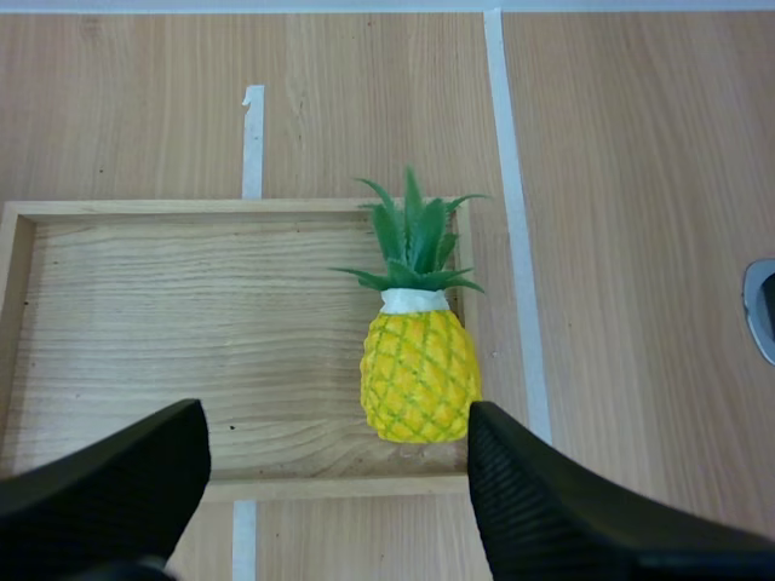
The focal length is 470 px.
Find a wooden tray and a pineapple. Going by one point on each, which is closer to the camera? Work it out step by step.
Wooden tray: at (141, 305), depth ≈ 26.4 cm
Pineapple: at (420, 381), depth ≈ 20.4 cm
Comparison: 20.4 < 26.4
Closer: pineapple
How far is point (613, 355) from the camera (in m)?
0.275
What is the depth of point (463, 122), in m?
0.307
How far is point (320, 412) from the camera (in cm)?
25.5
